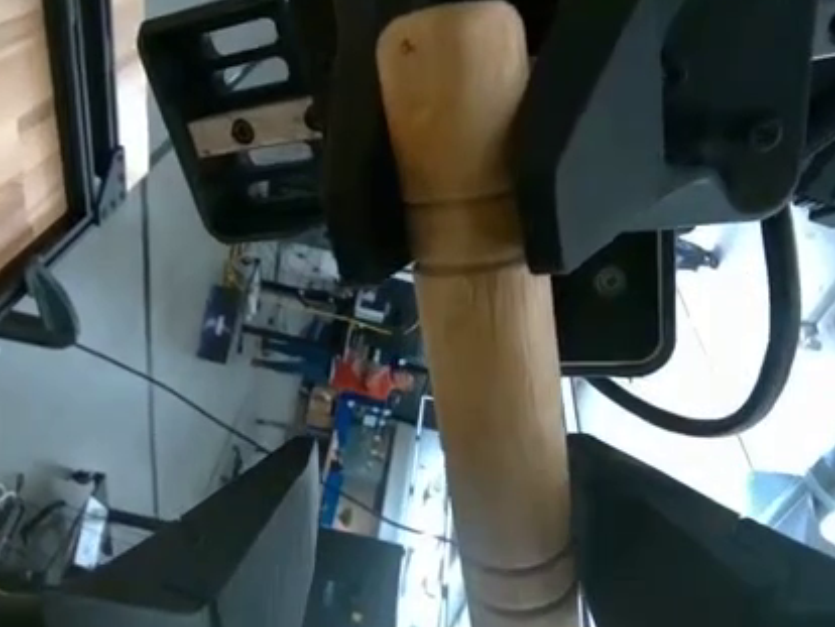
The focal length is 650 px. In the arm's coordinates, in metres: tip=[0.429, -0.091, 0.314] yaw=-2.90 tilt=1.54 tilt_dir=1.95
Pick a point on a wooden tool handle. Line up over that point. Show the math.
Wooden tool handle: at (452, 47)
Spot straight below the gripper: left of the image
Gap right in the image ≈ 0.055 m
Gap up in the image ≈ 0.030 m
Image right, in the arm's axes = (cos(yaw), sin(yaw)) = (cos(-2.90), sin(-2.90)) = (-0.971, -0.239)
Image up, in the arm's axes = (-sin(yaw), cos(yaw)) = (0.239, -0.971)
Move = gap right × image right + gap up × image up = 0.055 × (-0.971, -0.239) + 0.030 × (0.239, -0.971) = (-0.046, -0.042) m
New position = tip + move = (0.429, -0.091) + (-0.046, -0.042) = (0.383, -0.133) m
Distance to move = √((-0.046)² + (-0.042)²) = 0.062 m
Lined up already (within 0.02 m)? 0.062 ≥ 0.02, so no
